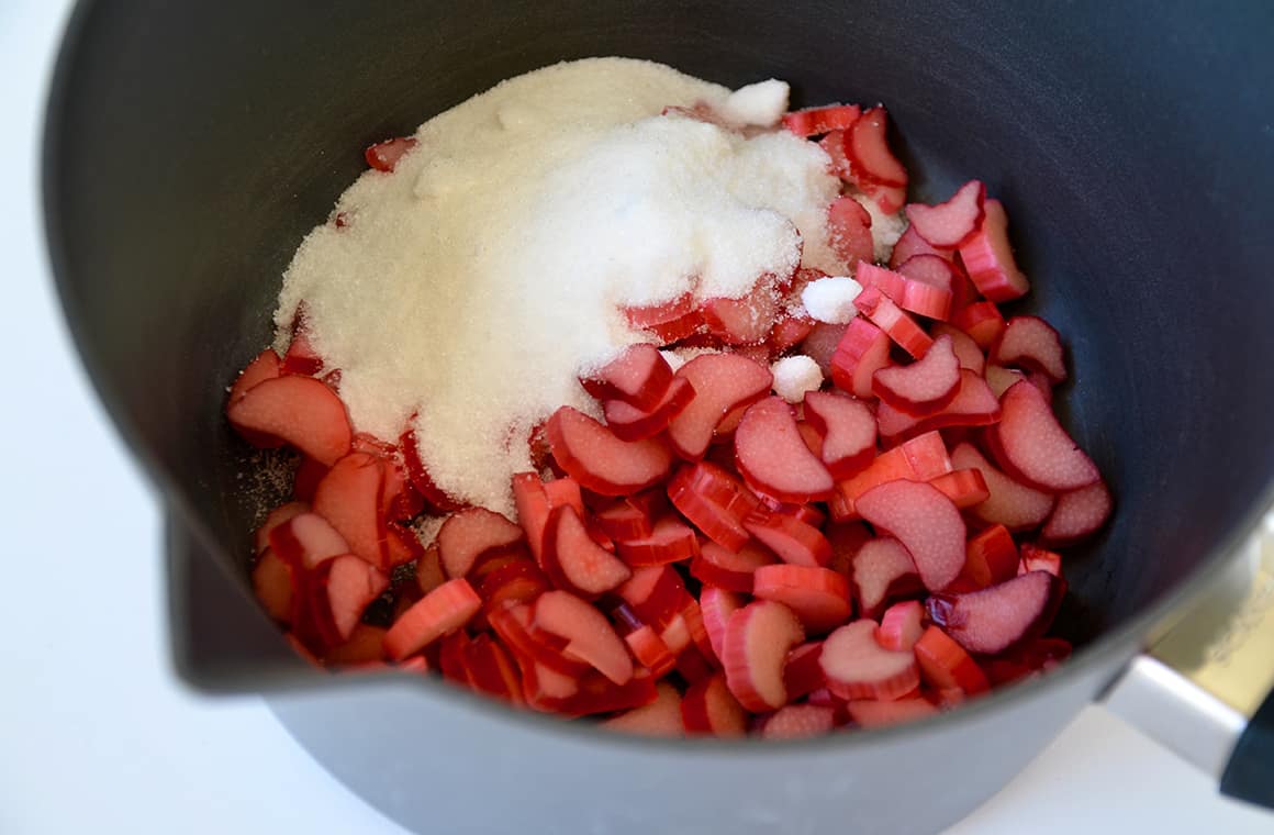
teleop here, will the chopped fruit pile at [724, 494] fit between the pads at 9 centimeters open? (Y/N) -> N
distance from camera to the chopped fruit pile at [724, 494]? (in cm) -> 35.6 centimeters
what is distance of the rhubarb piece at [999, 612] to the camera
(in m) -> 0.339 meters
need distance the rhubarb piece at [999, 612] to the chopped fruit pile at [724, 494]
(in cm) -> 5.8 centimeters
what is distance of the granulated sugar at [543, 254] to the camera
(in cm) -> 38.1 centimeters
